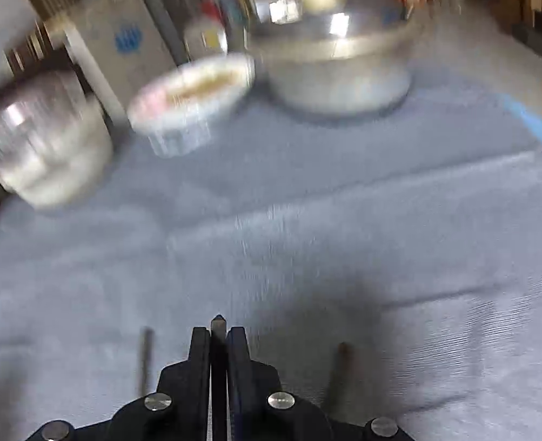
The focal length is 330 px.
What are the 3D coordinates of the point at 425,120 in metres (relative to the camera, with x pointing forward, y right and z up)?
(0.320, 0.168, 0.107)

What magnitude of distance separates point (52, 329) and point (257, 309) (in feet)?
0.649

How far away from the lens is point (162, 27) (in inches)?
89.75

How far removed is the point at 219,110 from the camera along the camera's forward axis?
1.338 feet

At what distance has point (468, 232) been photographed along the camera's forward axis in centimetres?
21.8

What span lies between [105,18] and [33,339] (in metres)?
1.930

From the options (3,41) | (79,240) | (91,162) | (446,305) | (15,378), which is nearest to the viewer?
(446,305)

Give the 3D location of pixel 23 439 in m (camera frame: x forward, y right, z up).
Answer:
(0.170, -0.195, -0.178)

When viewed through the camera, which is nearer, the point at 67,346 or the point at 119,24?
the point at 67,346

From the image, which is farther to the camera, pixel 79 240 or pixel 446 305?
pixel 79 240

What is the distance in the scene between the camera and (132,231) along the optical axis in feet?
1.024

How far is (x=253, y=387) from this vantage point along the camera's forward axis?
0.084m

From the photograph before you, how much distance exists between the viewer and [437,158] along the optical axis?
0.278 m

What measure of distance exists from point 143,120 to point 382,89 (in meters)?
0.323

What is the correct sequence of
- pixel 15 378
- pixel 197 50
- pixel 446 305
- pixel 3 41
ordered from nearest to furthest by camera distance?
pixel 446 305 < pixel 15 378 < pixel 3 41 < pixel 197 50

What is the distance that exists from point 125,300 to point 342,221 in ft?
0.617

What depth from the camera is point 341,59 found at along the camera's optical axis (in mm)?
300

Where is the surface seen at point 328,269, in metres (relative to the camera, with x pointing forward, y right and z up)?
(0.228, 0.040, -0.033)

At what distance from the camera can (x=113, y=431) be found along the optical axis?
0.187 feet

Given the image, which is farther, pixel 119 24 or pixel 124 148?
pixel 119 24

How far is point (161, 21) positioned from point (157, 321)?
9.110 feet

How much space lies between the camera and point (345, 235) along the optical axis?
24.5 centimetres

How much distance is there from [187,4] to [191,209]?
3486mm
